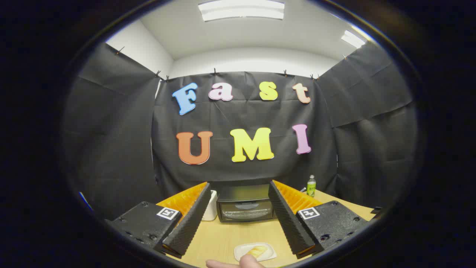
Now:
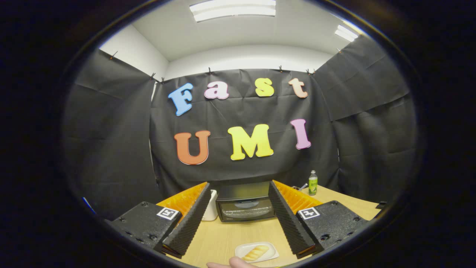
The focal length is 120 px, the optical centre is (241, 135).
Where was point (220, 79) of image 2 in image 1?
[225, 80]
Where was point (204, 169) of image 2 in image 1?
[205, 169]
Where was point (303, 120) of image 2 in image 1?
[305, 126]
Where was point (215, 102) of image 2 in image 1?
[219, 103]
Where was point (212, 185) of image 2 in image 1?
[212, 186]
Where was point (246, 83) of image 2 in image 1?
[250, 85]
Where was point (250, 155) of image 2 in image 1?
[251, 157]
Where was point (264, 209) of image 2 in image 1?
[263, 211]
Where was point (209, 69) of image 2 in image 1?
[214, 70]
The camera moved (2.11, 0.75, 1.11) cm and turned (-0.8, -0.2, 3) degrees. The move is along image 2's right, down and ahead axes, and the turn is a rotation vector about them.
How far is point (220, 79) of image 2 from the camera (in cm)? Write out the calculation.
In image 1: (225, 80)
Lens distortion: too large to triangulate
Estimated depth ~ 105.5 cm
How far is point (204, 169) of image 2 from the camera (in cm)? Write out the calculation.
In image 1: (205, 169)
Lens distortion: too large to triangulate
Estimated depth ~ 86.6 cm
